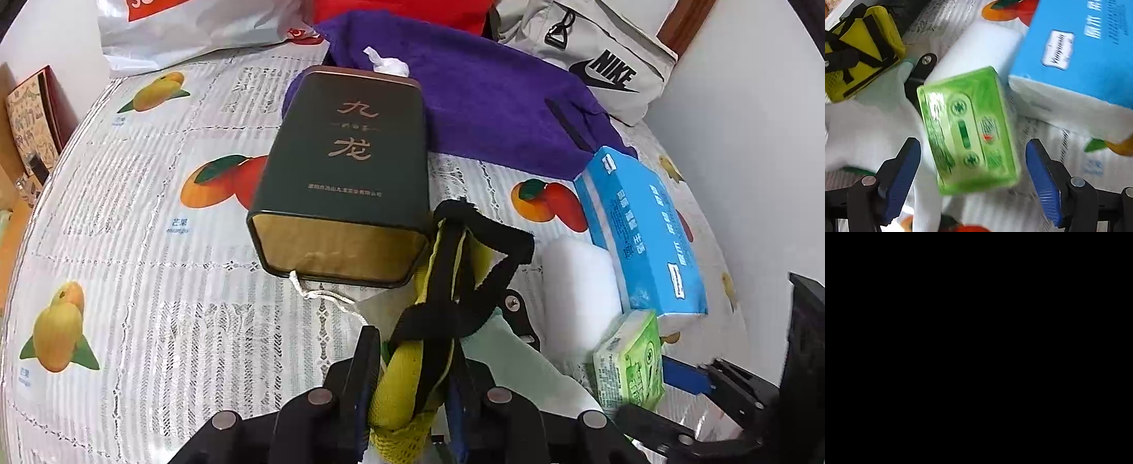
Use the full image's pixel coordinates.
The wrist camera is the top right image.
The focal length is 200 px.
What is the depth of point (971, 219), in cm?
12.3
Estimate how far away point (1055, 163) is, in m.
0.085
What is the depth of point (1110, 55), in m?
0.095
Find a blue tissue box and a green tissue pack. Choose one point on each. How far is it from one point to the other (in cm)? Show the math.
Blue tissue box: at (1089, 42), depth: about 10.2 cm
Green tissue pack: at (972, 126), depth: about 10.7 cm
Offset across the image: about 8.5 cm
Depth offset = 10.7 - 10.2 = 0.5 cm
Total distance = sqrt(offset across the image^2 + depth offset^2) = sqrt(8.5^2 + 0.5^2) = 8.5 cm
